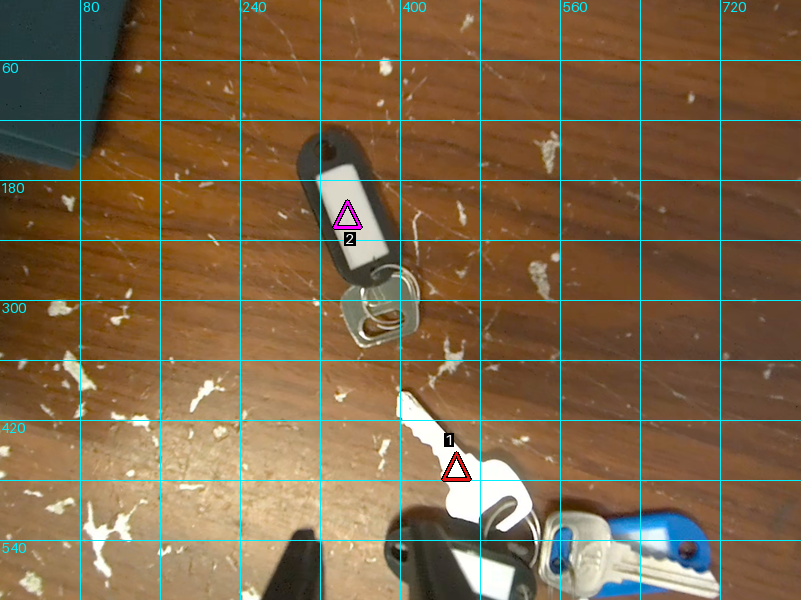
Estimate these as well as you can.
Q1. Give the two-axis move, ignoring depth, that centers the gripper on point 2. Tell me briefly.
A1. Shift 0.2 centimetres right and 4.0 centimetres up.

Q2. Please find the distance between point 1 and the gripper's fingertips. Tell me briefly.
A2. Around 7.4 centimetres to point 1.

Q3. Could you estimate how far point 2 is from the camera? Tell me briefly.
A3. Point 2 sits about 15.7 centimetres away.

